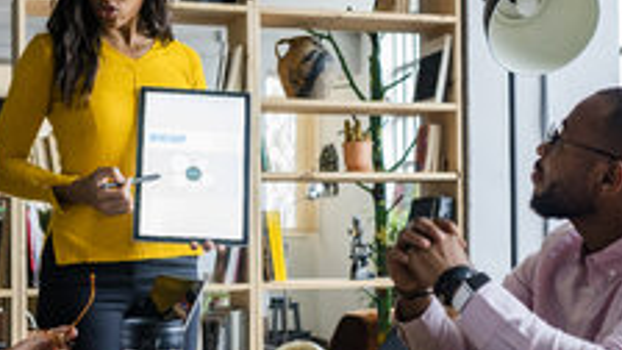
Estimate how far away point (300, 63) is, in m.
4.461
